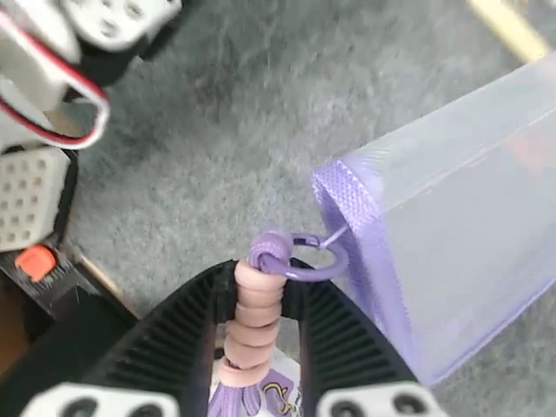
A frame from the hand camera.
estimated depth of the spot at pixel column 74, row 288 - 25 cm.
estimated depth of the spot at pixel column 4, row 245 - 23 cm.
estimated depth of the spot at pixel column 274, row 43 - 22 cm.
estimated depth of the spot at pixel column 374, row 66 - 22 cm.
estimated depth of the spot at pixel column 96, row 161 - 23 cm.
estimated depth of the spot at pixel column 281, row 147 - 23 cm.
